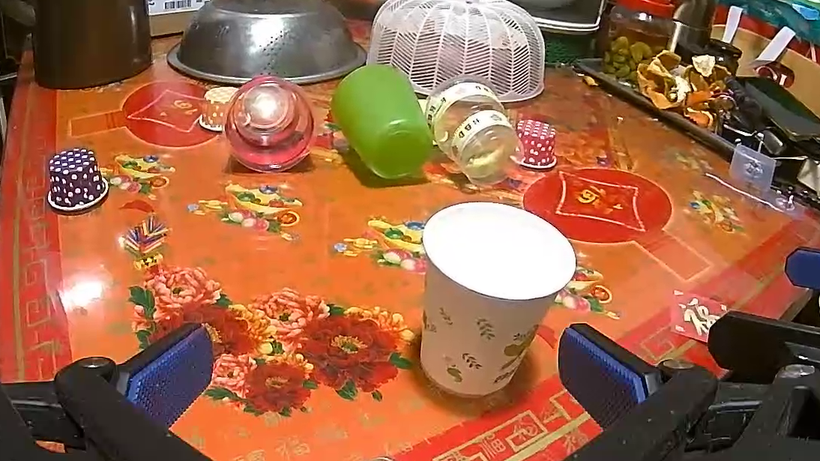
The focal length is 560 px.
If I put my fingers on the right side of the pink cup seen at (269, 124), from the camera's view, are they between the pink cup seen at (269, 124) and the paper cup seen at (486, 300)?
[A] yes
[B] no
[A]
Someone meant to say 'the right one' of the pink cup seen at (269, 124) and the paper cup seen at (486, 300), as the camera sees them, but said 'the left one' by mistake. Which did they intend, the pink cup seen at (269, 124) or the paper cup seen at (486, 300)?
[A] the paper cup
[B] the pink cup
[A]
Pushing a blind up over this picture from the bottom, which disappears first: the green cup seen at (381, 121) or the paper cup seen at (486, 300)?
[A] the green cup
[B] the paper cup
[B]
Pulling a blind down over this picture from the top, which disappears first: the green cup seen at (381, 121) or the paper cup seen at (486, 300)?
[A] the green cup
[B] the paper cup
[A]
